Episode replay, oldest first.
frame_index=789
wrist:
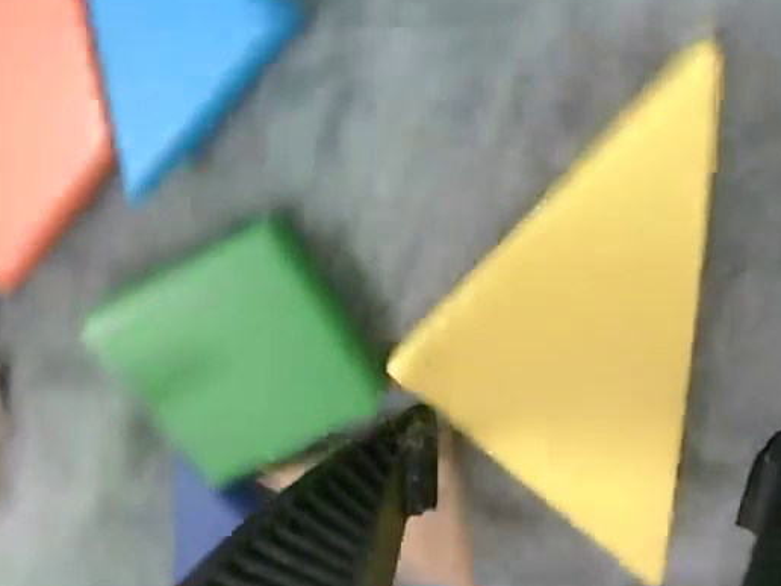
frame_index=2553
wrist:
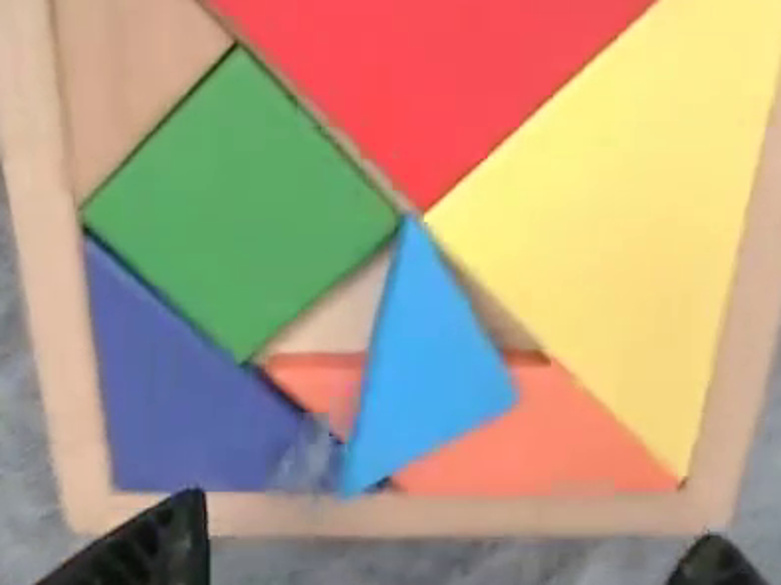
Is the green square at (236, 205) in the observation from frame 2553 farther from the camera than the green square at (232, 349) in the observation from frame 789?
Yep.
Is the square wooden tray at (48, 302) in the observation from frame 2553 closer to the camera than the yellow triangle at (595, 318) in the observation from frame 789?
Nope.
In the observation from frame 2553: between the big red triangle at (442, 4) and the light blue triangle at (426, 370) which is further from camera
The light blue triangle.
